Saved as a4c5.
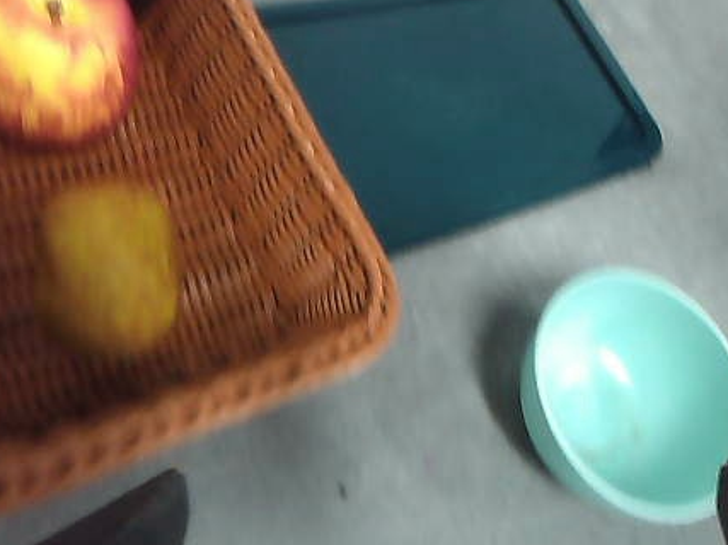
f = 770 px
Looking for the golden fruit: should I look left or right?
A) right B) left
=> B
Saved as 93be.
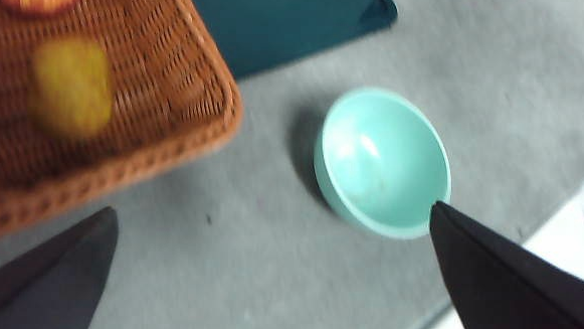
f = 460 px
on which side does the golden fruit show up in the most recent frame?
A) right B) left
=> B
